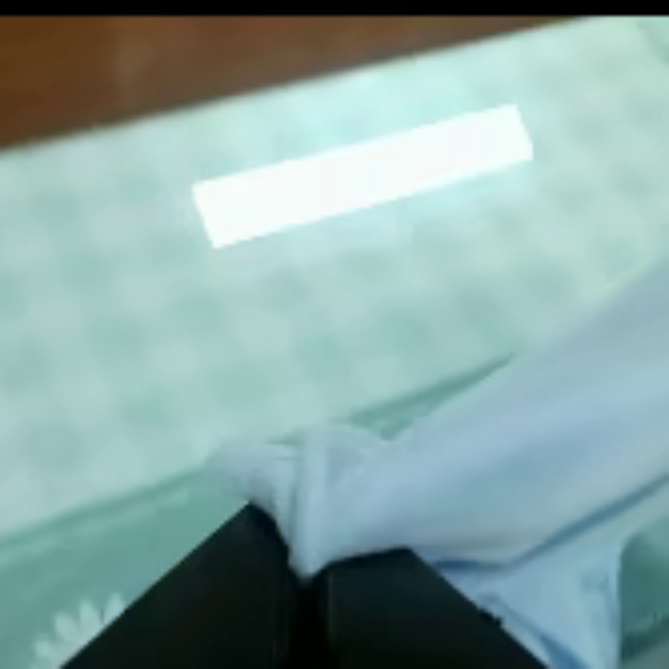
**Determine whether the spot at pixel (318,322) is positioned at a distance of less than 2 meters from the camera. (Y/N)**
Y

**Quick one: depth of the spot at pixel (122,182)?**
0.867 meters

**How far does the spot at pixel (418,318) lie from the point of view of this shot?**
0.835 meters

